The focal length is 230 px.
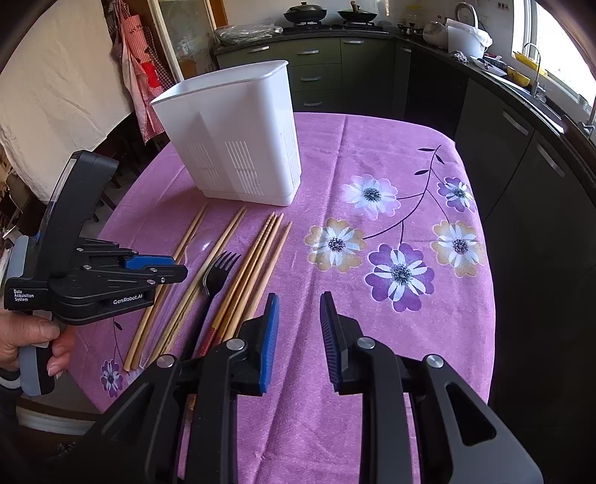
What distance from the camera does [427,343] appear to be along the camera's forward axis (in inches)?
6.56

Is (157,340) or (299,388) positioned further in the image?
(157,340)

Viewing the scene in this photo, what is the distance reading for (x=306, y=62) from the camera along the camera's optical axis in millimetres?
1236

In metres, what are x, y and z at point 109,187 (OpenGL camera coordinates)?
(-1.954, 0.611, -1.759)

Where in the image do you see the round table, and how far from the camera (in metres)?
(391, 335), 0.177 metres

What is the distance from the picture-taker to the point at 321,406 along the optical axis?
0.15 meters

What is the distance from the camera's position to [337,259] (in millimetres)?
225

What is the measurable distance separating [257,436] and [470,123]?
110.8 centimetres

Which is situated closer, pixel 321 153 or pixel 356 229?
pixel 356 229

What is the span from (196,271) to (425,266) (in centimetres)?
24.6

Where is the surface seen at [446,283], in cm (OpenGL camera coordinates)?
(15.0, -3.8, -19.3)

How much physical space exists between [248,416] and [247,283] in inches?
5.04

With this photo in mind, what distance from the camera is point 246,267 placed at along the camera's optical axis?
0.758 feet

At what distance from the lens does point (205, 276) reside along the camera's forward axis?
22.5 cm

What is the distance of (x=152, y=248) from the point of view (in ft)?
0.88

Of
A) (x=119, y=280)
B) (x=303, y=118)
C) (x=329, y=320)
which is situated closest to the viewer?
(x=329, y=320)

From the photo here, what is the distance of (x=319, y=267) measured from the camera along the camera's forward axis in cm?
22.3

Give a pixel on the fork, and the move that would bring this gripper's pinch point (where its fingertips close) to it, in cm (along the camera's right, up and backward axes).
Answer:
(216, 275), offset (-8.3, 0.6, -9.6)

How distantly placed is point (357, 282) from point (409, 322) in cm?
6.3
